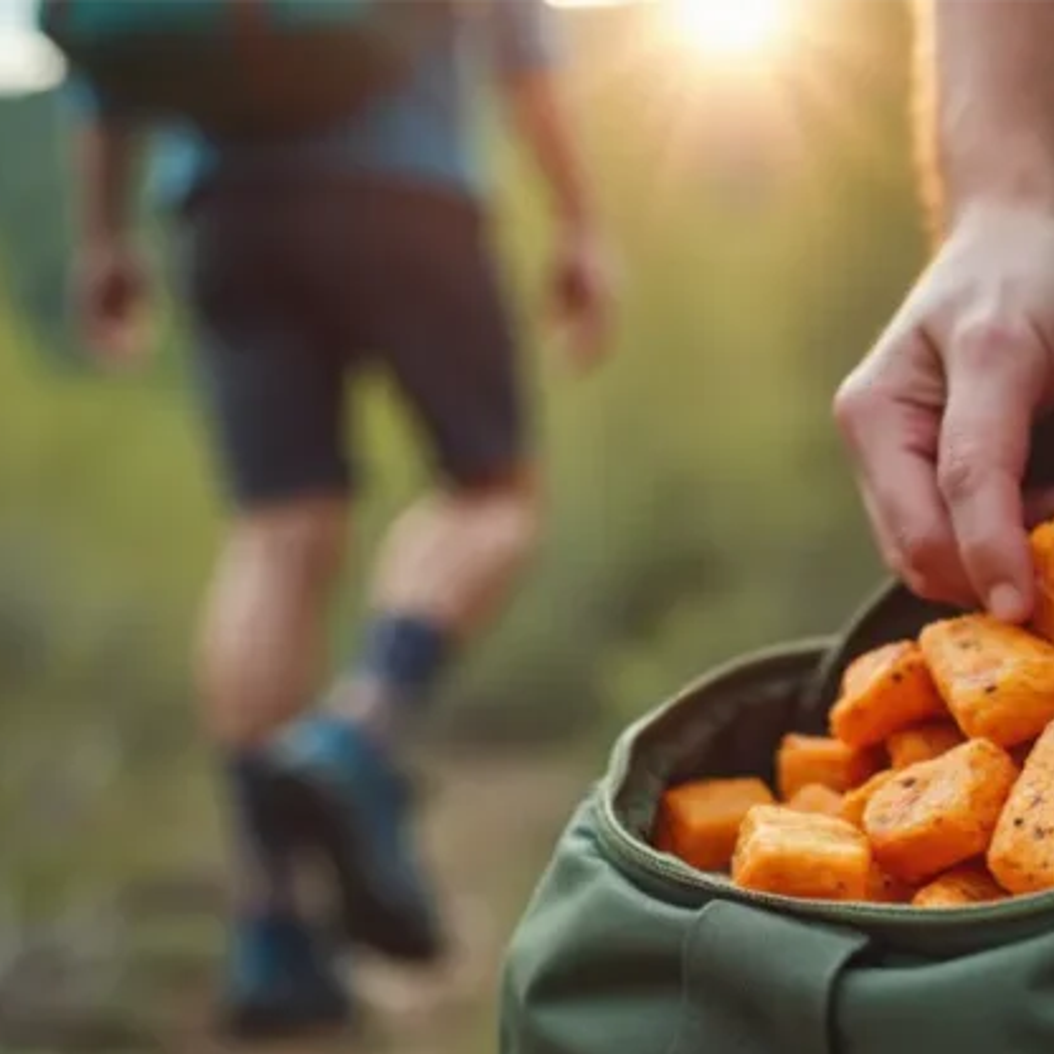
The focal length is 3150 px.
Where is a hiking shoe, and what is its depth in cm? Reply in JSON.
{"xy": [358, 834], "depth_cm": 251.7}
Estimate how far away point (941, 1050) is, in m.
0.962
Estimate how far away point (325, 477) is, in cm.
270.5
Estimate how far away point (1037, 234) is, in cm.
117.0
